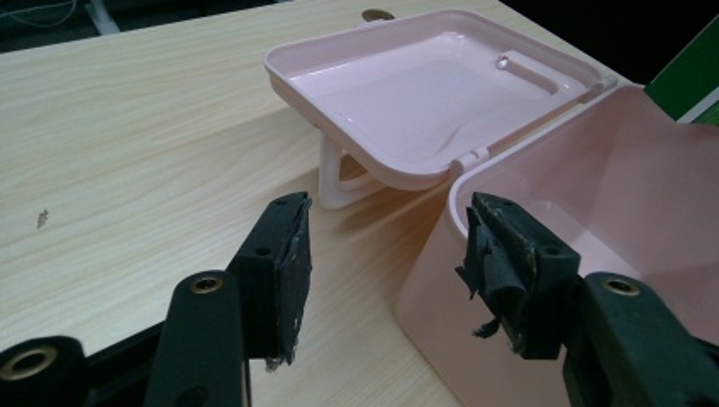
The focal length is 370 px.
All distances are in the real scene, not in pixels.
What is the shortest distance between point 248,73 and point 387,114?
8.51 inches

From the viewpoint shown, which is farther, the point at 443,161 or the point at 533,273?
the point at 443,161

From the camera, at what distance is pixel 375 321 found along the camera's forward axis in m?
0.255

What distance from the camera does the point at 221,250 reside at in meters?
0.268

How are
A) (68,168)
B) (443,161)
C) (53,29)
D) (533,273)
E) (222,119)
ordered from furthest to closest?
(53,29) → (222,119) → (68,168) → (443,161) → (533,273)

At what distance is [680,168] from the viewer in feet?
0.846

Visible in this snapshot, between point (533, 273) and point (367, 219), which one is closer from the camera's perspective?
point (533, 273)

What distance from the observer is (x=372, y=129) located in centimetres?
23.9

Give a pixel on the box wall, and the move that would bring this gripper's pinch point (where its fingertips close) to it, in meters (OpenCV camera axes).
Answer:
(441, 297), offset (0.034, 0.044, 0.085)

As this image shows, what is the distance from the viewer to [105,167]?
0.971 feet

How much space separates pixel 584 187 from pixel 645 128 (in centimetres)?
6.8

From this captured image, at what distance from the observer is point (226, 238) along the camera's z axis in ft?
0.902

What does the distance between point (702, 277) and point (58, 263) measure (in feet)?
1.490

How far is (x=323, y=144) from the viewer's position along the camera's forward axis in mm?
236

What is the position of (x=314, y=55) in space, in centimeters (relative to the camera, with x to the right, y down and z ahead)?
(-3.2, -10.9, 27.1)

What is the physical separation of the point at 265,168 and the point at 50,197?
0.522 ft

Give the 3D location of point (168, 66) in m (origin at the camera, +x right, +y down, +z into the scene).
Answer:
(-0.199, -0.143, 0.384)

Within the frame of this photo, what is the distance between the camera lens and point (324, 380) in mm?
227
